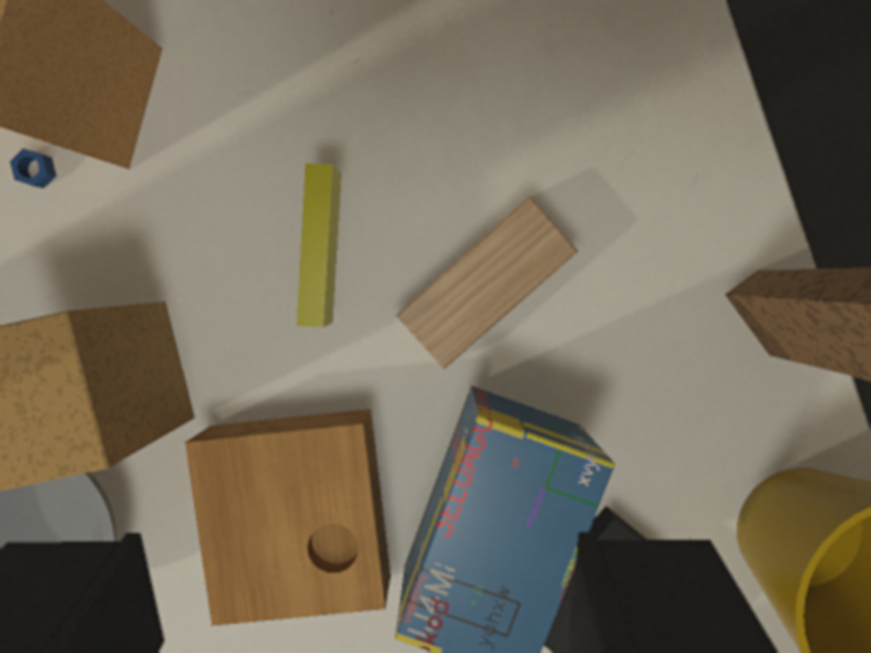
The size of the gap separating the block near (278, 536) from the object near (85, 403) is 0.008 m.
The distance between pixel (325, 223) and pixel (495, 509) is 0.144 m.
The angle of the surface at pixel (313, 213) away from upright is 90°.
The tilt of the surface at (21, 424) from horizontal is 0°.
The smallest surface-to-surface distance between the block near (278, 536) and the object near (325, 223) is 0.045 m.
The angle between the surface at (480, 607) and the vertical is 90°.
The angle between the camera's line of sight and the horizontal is 85°.
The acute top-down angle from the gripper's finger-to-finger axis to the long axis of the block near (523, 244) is 41°.
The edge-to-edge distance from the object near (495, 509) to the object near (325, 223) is 0.075 m.
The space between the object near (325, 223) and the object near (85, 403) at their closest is 0.067 m.
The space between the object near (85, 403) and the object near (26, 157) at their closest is 0.066 m.
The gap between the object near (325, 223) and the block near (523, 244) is 0.032 m.
